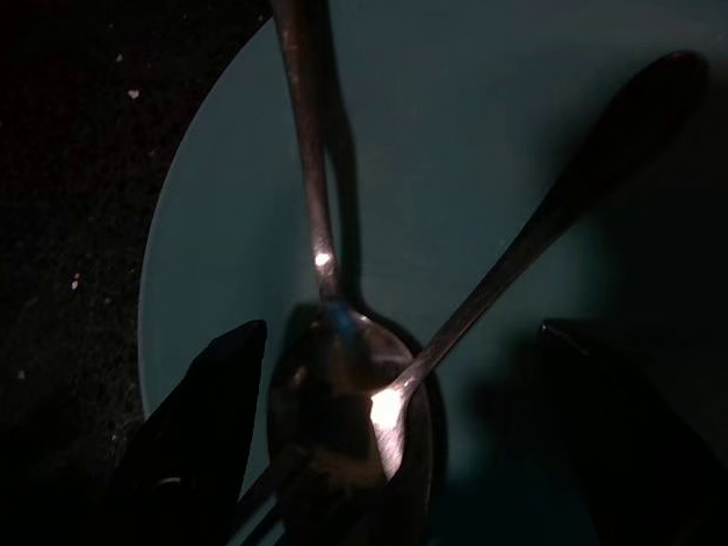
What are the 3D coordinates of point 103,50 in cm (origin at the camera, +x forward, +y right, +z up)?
(16.0, -9.0, 7.7)

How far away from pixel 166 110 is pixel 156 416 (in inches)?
4.35

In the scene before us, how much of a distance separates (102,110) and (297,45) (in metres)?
0.079

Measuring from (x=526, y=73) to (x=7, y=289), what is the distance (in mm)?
176

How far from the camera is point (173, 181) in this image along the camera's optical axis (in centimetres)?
12.9

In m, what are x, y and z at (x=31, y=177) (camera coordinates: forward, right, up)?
(0.161, -0.115, 0.033)

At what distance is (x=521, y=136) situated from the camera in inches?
4.35

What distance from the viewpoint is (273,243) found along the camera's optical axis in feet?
0.410

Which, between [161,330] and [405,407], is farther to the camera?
[161,330]

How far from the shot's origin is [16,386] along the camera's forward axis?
15.5cm

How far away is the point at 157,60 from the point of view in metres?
0.153

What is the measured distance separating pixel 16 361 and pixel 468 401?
0.148m

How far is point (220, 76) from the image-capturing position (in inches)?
5.63

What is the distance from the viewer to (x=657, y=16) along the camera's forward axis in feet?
0.318

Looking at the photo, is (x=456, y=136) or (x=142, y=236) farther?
(x=142, y=236)

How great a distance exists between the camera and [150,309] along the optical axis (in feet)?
0.419
